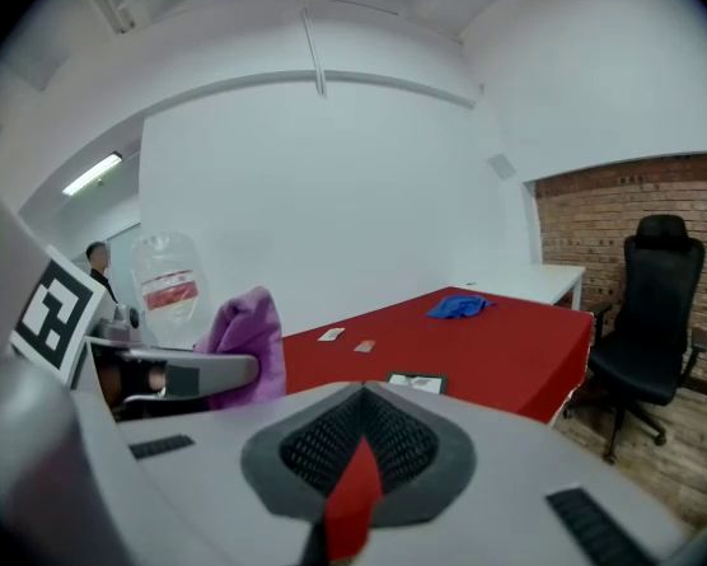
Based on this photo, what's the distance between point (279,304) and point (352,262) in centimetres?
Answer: ~41 centimetres
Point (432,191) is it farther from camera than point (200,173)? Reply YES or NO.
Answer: YES
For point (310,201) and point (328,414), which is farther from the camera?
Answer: Point (310,201) is farther.
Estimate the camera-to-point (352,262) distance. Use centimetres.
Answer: 96 centimetres from the camera.
